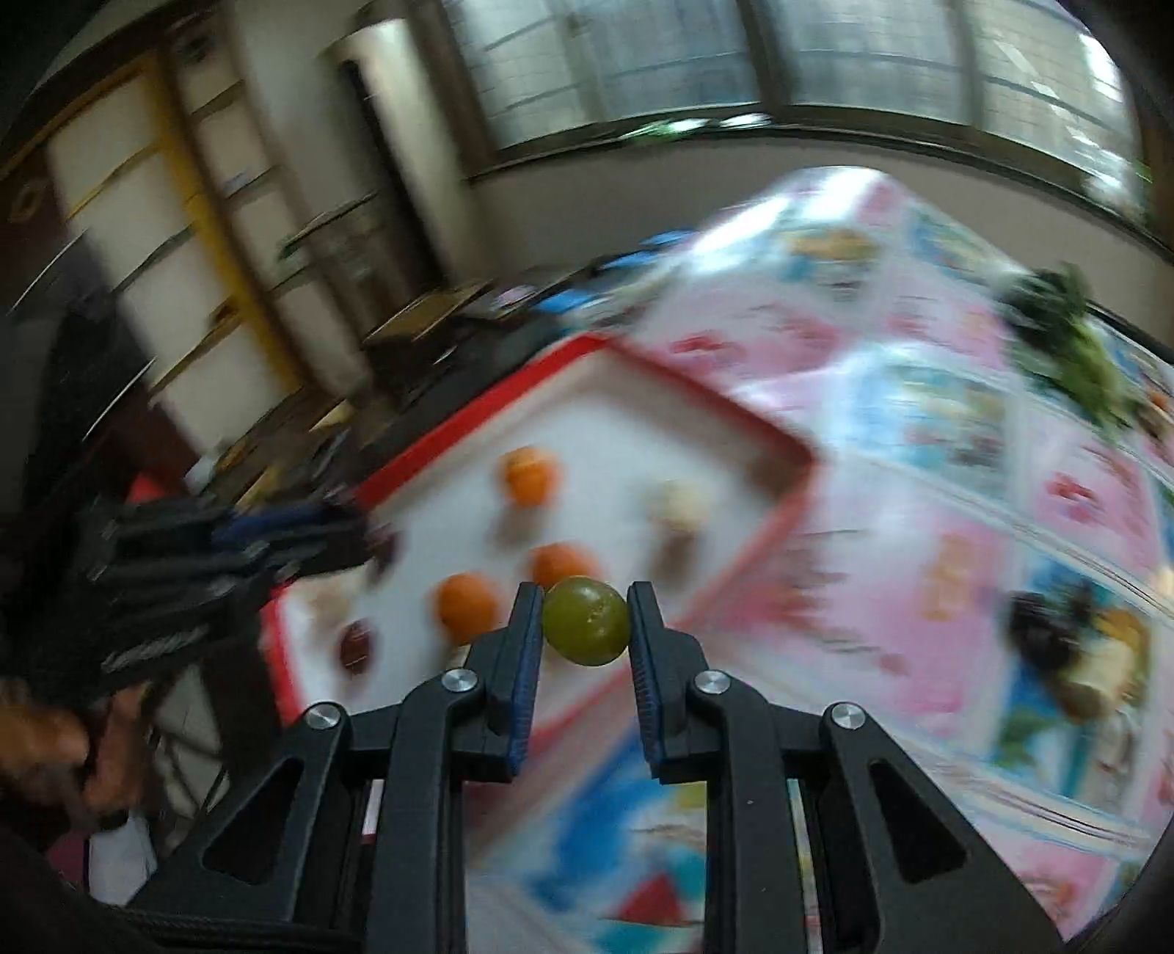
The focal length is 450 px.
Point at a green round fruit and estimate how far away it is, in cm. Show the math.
Position in the image: (585, 614)
Opposite edges: (585, 577), (585, 665)
Size in the image = 665 - 577 = 88 px
True size ~ 2.3 cm
Depth = focal length * true size / size in the image = 450 * 2.3 / 88 = 11.8 cm
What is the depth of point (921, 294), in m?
0.308
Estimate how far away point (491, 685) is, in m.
0.079
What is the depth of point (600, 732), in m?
0.170
